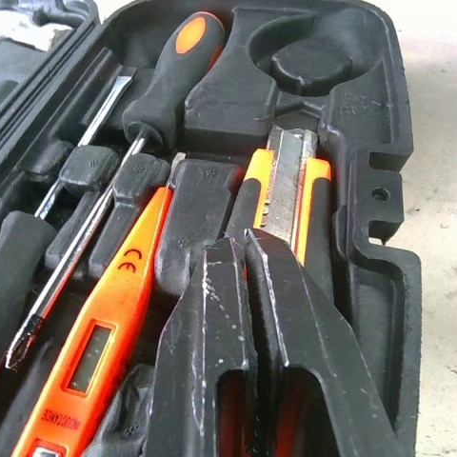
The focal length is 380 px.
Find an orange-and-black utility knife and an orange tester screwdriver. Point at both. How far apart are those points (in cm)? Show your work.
Orange-and-black utility knife: pixel (288, 180), depth ≈ 12.7 cm
Orange tester screwdriver: pixel (108, 323), depth ≈ 10.4 cm
Gap across the image ≈ 7.0 cm
Depth gap = 12.7 − 10.4 = 2.3 cm
Distance = √(gap across the image² + depth gap²) = √(7.0² + 2.3²) = 7.4 cm
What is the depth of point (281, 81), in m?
0.169
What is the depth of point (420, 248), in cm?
12.8
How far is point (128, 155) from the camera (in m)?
0.143
